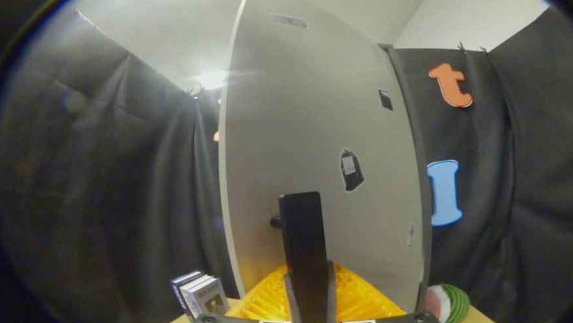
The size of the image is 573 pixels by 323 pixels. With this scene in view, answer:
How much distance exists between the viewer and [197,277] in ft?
2.04

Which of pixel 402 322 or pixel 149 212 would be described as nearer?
pixel 402 322

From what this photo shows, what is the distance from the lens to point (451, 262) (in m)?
0.63

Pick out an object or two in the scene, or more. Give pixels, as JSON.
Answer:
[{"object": "dark handle", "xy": [304, 247]}]

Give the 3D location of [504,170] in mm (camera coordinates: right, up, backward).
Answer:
(903, -17, -551)

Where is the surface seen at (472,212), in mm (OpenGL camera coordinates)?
(752, -227, -613)

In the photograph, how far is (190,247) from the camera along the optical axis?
92.9cm

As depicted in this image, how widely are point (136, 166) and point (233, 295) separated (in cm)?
83.1

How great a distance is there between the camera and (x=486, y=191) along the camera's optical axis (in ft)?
1.93

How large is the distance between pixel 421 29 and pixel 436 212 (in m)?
1.70

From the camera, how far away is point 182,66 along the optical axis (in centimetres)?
191.1

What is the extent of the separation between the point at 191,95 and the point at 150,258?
3.729 ft

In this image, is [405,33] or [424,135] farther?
[405,33]

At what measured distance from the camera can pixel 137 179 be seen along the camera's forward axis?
80.0 cm

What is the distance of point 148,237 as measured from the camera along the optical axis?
762 mm

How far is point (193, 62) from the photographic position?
1.91 metres

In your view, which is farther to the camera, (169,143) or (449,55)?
(169,143)

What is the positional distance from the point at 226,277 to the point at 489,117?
1.50 meters
